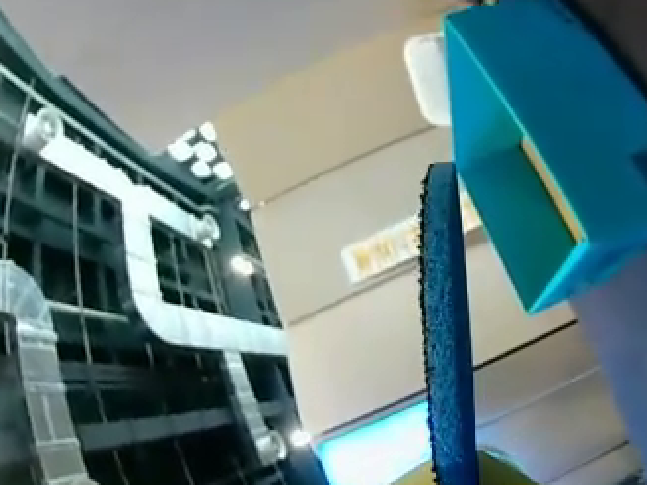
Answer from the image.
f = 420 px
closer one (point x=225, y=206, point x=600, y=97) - Point x=600, y=97.
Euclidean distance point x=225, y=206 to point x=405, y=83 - 5.86 meters.
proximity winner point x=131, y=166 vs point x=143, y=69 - Point x=143, y=69.
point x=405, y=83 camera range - 2.17 meters.
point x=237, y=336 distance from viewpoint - 6.87 meters.
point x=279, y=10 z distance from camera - 1.34 meters.
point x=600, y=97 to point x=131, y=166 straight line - 7.17 meters.
